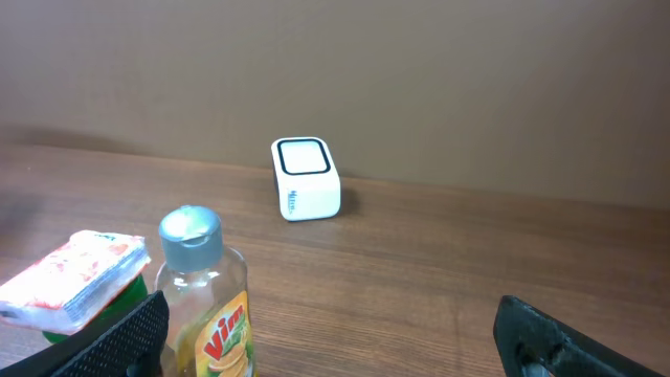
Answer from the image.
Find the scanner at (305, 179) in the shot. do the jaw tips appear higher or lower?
lower
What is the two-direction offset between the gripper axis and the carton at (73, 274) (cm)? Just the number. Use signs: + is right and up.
-16, -7
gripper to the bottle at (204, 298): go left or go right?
left
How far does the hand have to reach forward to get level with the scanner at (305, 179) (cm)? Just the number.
37
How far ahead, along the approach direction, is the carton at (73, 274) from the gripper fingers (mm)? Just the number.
98
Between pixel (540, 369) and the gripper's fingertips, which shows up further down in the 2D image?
pixel (540, 369)
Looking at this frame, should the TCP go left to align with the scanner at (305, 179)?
yes
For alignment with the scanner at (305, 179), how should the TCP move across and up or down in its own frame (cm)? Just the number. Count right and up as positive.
-4, -12
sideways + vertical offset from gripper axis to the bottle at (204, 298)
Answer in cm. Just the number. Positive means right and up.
-7, -6
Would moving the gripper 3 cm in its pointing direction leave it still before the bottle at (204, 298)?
yes
